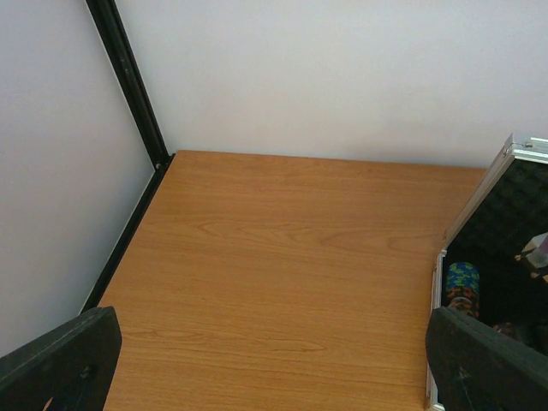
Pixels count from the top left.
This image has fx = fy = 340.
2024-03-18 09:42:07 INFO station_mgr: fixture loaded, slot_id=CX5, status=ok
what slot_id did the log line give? CX5
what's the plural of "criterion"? criteria
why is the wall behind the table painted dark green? It isn't, the wall behind the table is plain white.
Which has the lower depth value, pixel (52,81) or pixel (169,73)? Pixel (52,81).
Farther one, the case seen at (514,214) or pixel (410,158)? Pixel (410,158).
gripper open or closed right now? The gripper is open, with its two fingers wide apart.
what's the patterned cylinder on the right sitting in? the open case
